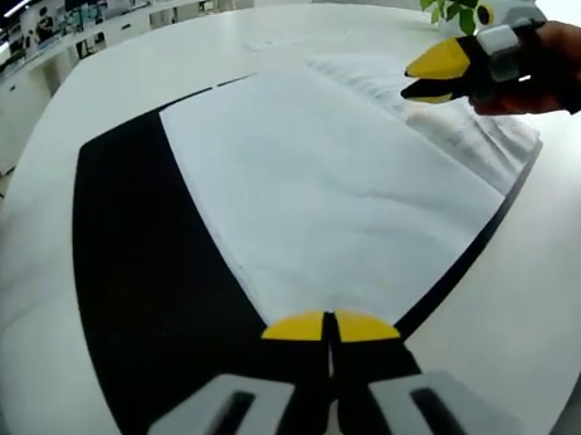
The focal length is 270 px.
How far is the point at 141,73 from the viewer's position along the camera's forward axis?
360 millimetres

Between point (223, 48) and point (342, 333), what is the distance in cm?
49.1

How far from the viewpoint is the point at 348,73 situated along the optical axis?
0.290m

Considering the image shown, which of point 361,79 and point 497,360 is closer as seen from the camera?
point 497,360

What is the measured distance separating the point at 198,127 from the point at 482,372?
0.287 meters

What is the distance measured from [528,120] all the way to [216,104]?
0.446 metres

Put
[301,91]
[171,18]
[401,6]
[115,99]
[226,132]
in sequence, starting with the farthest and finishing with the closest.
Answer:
[171,18]
[401,6]
[115,99]
[301,91]
[226,132]

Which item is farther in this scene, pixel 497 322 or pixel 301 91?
pixel 301 91

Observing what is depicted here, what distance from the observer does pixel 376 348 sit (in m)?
0.078

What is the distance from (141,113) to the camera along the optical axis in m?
0.263

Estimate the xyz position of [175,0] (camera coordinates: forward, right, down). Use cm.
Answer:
(180.7, -128.4, -209.4)

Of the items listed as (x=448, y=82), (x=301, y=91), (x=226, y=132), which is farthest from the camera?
(x=301, y=91)

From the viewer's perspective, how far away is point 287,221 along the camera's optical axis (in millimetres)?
161

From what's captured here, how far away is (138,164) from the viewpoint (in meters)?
0.205

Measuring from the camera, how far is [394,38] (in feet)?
1.559

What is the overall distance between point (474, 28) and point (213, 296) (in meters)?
0.917

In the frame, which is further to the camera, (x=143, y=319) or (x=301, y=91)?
(x=301, y=91)

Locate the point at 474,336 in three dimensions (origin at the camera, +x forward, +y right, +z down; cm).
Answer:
(10.9, 9.7, 7.0)

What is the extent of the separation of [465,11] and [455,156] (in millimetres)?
727

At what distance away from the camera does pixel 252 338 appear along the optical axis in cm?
12.0

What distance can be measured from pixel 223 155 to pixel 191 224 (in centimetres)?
6.8

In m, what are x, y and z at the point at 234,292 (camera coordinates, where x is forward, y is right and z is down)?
(0.136, -0.031, 0.040)

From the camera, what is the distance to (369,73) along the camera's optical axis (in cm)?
29.2
